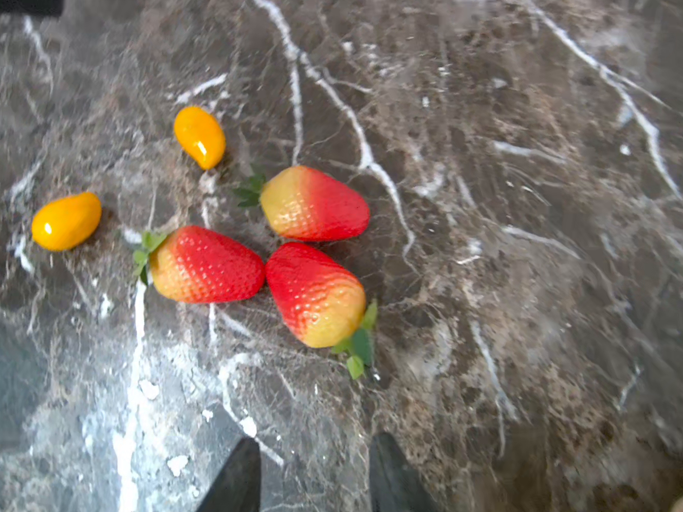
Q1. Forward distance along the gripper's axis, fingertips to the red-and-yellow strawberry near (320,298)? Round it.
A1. ~8 cm.

